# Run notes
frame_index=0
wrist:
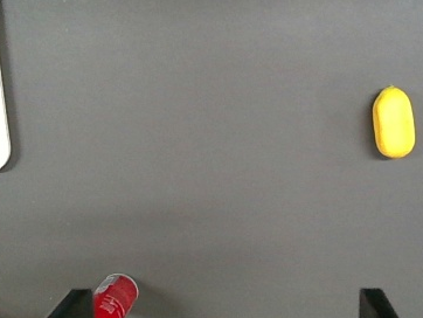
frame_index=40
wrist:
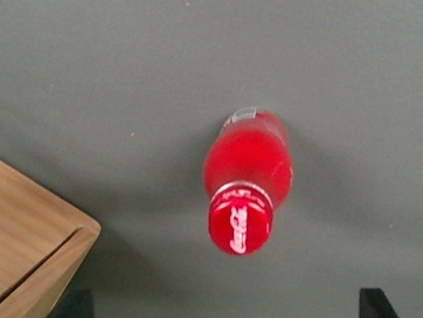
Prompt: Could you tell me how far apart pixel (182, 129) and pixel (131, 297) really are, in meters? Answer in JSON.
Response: {"answer_m": 0.162}

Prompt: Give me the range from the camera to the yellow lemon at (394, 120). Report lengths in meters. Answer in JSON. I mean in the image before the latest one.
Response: {"answer_m": 0.507}

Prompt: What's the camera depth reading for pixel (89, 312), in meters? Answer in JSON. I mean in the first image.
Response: {"answer_m": 0.146}

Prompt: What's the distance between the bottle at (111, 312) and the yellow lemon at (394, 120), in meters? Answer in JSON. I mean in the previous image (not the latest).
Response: {"answer_m": 0.406}

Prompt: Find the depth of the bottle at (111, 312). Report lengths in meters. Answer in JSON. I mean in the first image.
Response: {"answer_m": 0.559}

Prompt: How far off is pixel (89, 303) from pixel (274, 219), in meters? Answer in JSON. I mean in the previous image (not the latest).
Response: {"answer_m": 0.471}

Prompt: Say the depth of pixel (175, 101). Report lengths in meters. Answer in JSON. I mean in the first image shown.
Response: {"answer_m": 0.583}

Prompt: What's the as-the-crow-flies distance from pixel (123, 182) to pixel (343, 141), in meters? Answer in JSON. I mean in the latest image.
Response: {"answer_m": 0.186}

